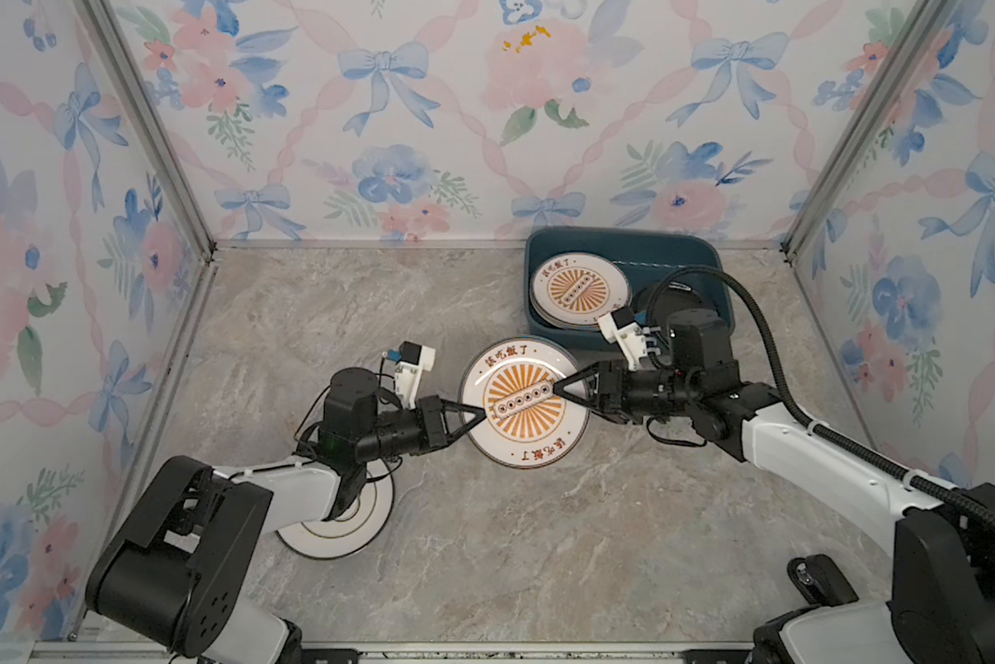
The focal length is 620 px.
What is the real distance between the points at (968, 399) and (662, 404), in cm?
46.1
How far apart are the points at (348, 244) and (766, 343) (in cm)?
83.3
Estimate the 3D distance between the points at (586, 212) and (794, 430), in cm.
70.7
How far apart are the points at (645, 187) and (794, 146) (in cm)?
26.0
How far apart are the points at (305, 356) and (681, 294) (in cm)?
69.0
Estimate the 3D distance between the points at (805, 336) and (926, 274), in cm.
21.7
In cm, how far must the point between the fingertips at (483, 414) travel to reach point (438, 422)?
8.7
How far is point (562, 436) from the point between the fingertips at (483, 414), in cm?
11.1
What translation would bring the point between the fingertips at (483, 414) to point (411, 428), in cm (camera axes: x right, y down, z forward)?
-9.2, 0.6, -6.9
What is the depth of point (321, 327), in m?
1.10
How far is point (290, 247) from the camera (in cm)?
123.5
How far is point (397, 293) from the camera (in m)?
1.15
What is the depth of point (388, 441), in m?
0.77
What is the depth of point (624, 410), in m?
0.75
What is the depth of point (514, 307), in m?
1.14
